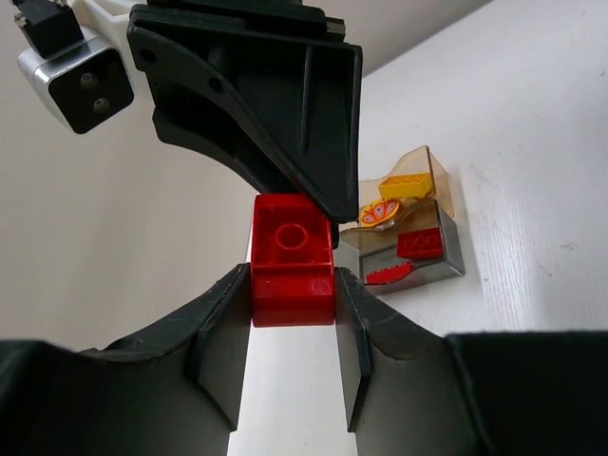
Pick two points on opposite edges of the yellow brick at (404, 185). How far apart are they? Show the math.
Real size ≈ 6.7 cm
Endpoints: (379, 185), (431, 185)
Size in the image = 431 - 379 = 52 px
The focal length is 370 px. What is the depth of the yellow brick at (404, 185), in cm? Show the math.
Distance = focal length × real size / size in the image = 370 × 6.7 / 52 = 47.7 cm
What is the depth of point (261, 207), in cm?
15.6
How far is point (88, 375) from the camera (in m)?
0.04
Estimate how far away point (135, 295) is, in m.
0.57
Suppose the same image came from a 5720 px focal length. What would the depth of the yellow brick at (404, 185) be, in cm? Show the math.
Distance = focal length × real size / size in the image = 5720 × 6.7 / 52 = 737.0 cm
